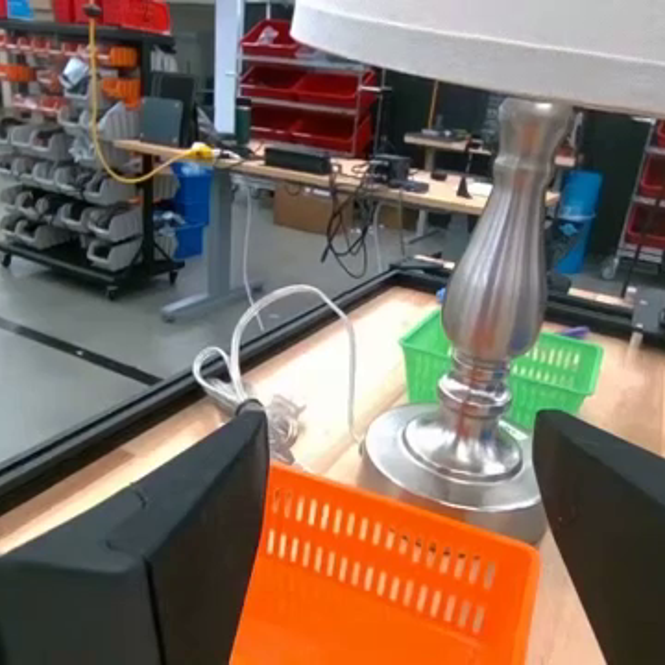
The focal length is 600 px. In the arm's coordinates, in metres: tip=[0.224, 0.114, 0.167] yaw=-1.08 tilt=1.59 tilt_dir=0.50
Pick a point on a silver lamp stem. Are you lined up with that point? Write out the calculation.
Silver lamp stem: at (499, 298)
Going straight down, the gripper lands: below the picture
Offset right in the picture ≈ 0.073 m
Offset up in the picture ≈ 0.221 m
Picture right, in the arm's axes = (cos(yaw), sin(yaw)) = (cos(-1.08), sin(-1.08)) = (0.471, -0.882)
Picture up, in the arm's axes = (-sin(yaw), cos(yaw)) = (0.882, 0.471)
Move = offset right × picture right + offset up × picture up = 0.073 × (0.471, -0.882) + 0.221 × (0.882, 0.471) = (0.229, 0.040) m
Target = tip + move = (0.224, 0.114) + (0.229, 0.040) = (0.453, 0.154) m
Distance to move = √(0.229² + 0.040²) = 0.232 m
Lined up (within 0.02 m)? 0.232 ≥ 0.02, so no
